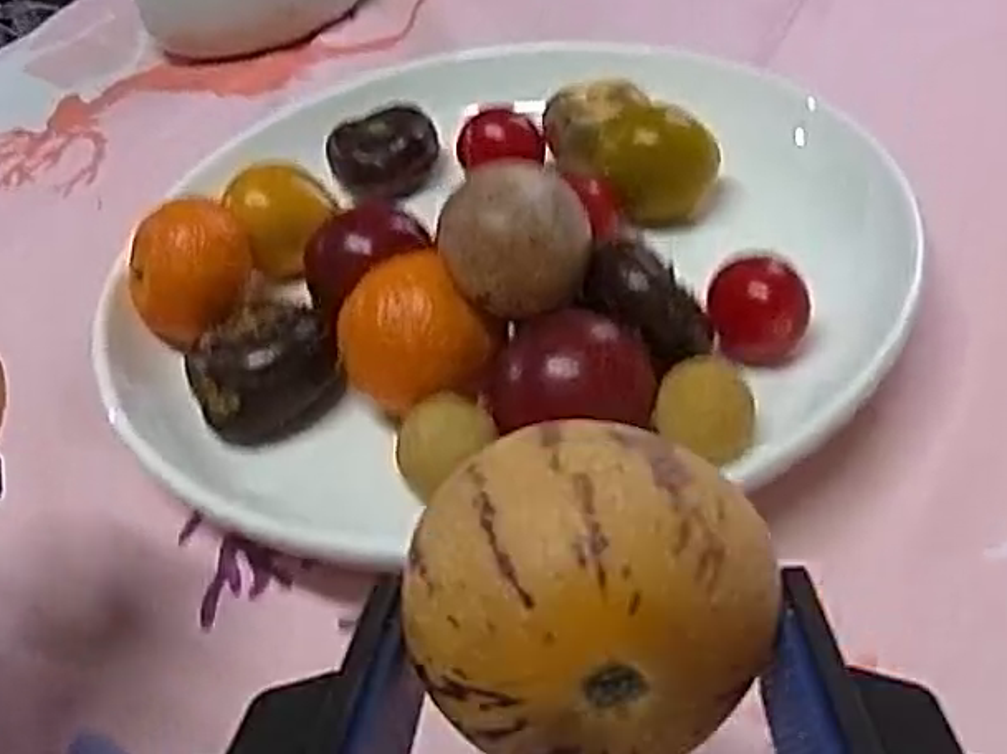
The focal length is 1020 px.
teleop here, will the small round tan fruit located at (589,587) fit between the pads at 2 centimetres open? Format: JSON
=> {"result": false}
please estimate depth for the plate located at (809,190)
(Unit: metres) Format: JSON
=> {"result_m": 0.338}
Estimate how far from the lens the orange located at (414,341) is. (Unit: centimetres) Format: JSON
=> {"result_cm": 25.8}
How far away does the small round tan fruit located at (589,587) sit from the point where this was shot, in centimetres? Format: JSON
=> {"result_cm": 9.7}
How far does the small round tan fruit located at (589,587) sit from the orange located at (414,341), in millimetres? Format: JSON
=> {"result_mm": 169}
